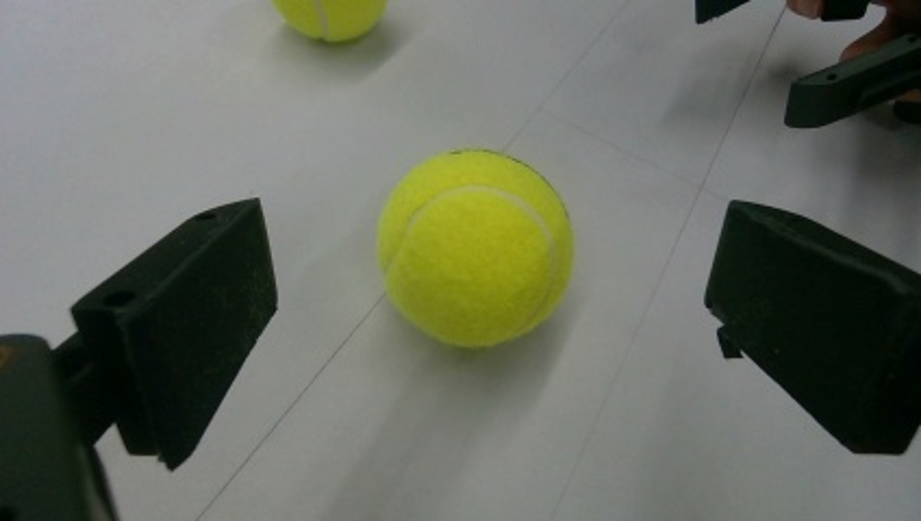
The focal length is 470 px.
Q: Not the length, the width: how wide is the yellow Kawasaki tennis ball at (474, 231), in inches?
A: 2.4 in
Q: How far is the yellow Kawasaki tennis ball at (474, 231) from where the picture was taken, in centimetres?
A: 13.1 cm
